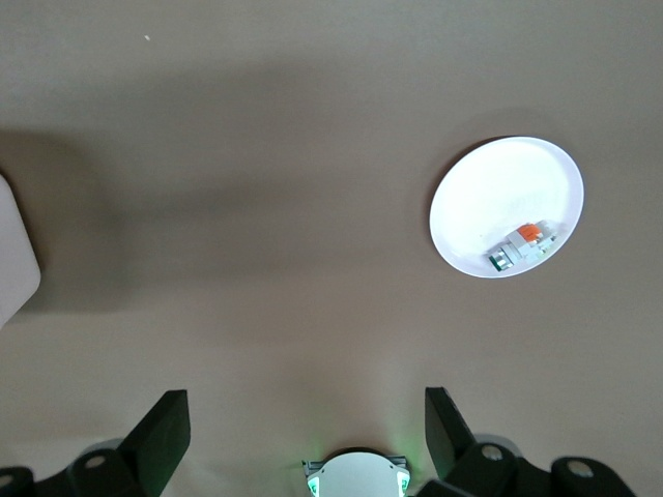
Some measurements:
Identify whichever of the spot at (x=272, y=247) and the spot at (x=125, y=388) lies farther from the camera. the spot at (x=125, y=388)
What's the spatial distance between the spot at (x=460, y=152) and the spot at (x=34, y=30)? (Unit: mm) around 473 mm
Between the spot at (x=34, y=30) and the spot at (x=420, y=329), which is at greater depth? the spot at (x=420, y=329)
